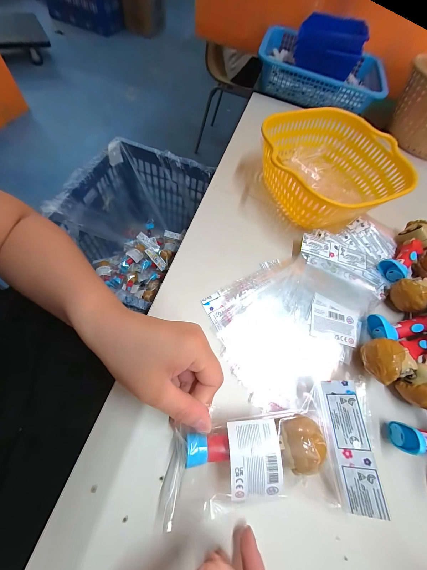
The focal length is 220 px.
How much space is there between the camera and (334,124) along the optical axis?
14.91 inches

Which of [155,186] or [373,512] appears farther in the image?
[155,186]

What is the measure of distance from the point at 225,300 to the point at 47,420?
33.9 centimetres

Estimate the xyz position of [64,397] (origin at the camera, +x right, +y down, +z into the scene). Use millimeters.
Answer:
(-244, 185, 358)

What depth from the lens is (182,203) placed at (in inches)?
40.74

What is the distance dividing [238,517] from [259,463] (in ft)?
0.205

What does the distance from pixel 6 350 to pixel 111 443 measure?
279 millimetres

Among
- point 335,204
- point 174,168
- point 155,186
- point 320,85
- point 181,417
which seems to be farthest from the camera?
point 155,186

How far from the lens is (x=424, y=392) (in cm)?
22.3

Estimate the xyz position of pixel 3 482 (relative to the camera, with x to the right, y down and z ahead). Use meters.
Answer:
(-0.276, 0.258, 0.286)

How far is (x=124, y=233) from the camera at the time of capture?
1.080m

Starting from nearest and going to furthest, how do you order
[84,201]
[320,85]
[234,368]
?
[234,368], [320,85], [84,201]

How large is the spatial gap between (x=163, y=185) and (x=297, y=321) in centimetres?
92.4

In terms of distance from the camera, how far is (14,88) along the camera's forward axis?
43.63 inches

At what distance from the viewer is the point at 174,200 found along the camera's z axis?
1047mm

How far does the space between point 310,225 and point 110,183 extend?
836 millimetres

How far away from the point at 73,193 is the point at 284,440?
872 millimetres

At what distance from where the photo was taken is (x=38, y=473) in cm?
30.3

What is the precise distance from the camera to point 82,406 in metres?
0.361

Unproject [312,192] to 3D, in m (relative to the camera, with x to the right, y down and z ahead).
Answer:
(0.120, -0.112, 0.264)

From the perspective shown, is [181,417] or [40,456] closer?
[181,417]

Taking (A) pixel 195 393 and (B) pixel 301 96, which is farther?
(B) pixel 301 96

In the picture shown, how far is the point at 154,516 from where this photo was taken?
18.1 cm
